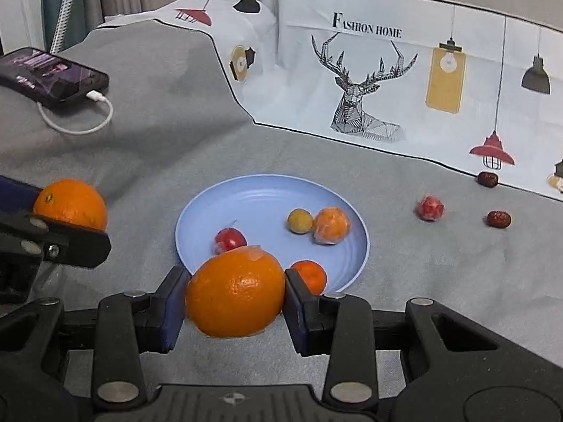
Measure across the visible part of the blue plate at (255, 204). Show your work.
Real size ≈ 20.1 cm
Edges: (179, 215), (369, 243)
Size in pixels = √((369 - 179)² + (243 - 215)²) = 192 px
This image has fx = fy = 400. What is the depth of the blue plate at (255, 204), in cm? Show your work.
Distance from the camera = focal length · real size / size in pixels = 400 · 20.1 / 192 = 41.9 cm
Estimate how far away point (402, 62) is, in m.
0.616
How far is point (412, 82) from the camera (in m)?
0.608
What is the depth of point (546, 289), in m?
0.330
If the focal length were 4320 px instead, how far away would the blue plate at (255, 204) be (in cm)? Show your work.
Distance from the camera = focal length · real size / size in pixels = 4320 · 20.1 / 192 = 452.2 cm
